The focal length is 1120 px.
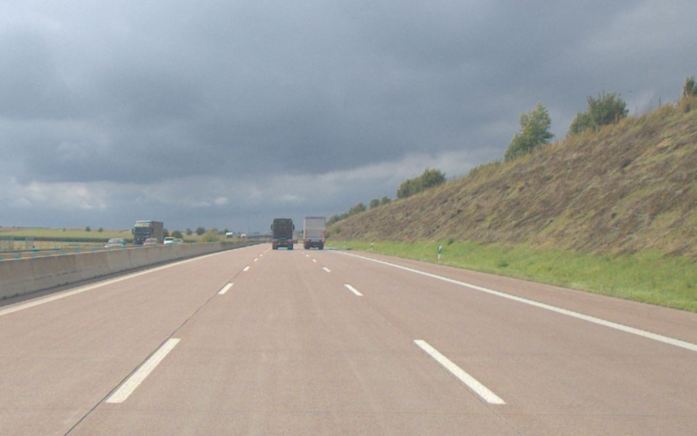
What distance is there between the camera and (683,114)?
7217 cm

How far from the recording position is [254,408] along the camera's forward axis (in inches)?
385

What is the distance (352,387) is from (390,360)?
93.3 inches

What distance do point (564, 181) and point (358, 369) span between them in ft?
224

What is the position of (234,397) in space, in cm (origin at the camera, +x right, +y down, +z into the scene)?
(-107, 160, 1044)

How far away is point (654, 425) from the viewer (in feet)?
30.5

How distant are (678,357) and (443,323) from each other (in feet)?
18.0

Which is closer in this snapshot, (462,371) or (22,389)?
(22,389)

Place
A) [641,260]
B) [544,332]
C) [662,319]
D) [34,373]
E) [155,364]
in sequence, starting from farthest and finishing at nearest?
[641,260] > [662,319] > [544,332] > [155,364] > [34,373]

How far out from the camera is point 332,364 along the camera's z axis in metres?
13.1

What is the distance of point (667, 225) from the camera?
44686 mm

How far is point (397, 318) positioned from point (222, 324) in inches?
141

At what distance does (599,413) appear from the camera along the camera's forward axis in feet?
32.5

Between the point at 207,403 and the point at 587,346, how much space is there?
7196mm

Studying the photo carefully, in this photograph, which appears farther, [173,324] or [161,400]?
[173,324]

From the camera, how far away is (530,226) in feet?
232

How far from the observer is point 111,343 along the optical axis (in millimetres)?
15376

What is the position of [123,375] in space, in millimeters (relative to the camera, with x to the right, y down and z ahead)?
(-2419, 1605, 11908)

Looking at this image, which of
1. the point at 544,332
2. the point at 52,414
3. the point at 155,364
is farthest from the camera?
the point at 544,332

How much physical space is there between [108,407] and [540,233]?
5634cm

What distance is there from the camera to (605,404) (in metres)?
10.2

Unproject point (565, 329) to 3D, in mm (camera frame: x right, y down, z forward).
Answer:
(3573, 1749, 18605)

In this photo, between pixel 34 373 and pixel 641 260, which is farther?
pixel 641 260
